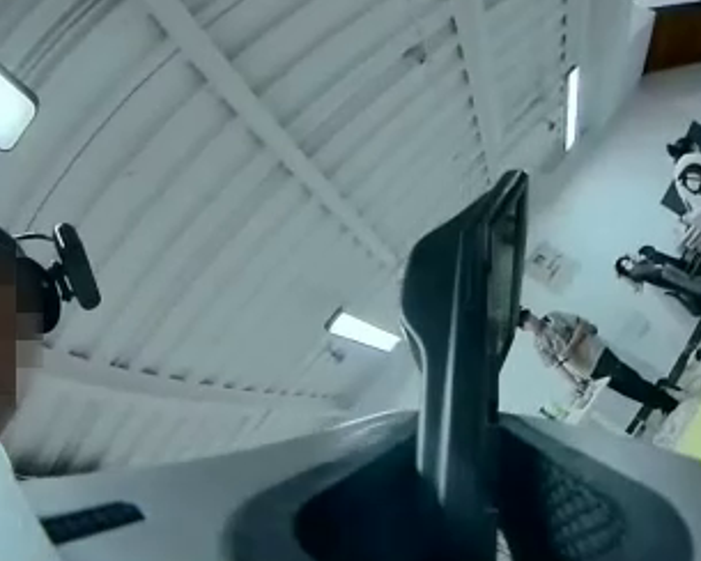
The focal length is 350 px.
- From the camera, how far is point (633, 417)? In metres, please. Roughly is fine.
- 2.7 metres
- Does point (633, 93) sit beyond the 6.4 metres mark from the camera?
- No
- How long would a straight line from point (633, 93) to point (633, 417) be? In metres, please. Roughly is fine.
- 4.8 metres
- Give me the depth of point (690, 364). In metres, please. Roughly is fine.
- 2.4 metres
